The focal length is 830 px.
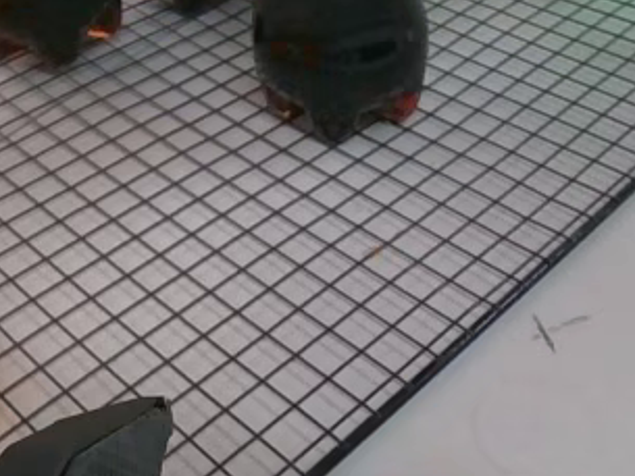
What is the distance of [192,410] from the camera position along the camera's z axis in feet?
0.702

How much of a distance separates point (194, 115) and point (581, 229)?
149mm

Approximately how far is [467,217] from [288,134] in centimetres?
7.7

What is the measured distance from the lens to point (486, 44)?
0.340 meters

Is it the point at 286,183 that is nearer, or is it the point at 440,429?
the point at 440,429

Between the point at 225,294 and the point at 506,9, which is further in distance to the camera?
the point at 506,9

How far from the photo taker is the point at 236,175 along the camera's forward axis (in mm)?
288

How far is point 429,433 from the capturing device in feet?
0.659

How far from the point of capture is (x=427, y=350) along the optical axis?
0.222m

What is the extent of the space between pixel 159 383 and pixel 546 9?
23.8 cm

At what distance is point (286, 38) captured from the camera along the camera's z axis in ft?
0.899

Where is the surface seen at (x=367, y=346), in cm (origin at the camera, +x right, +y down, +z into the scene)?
(1.4, 3.0, 22.5)

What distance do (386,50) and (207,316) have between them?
10.7 cm

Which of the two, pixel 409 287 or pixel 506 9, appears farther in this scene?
pixel 506 9

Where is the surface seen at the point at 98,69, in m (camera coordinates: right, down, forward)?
(-0.087, -0.067, 0.346)

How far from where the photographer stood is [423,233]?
258 mm

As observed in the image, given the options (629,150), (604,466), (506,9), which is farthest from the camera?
(506,9)

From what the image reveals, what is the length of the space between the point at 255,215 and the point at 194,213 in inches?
0.79

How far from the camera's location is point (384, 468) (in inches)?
7.67

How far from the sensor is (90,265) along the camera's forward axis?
26.0 cm

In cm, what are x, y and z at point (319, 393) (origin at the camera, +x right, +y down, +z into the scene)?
(0.0, 4.1, 21.4)

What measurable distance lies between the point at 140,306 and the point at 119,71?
0.134 metres

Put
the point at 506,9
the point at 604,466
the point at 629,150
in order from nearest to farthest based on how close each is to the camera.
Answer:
the point at 604,466, the point at 629,150, the point at 506,9
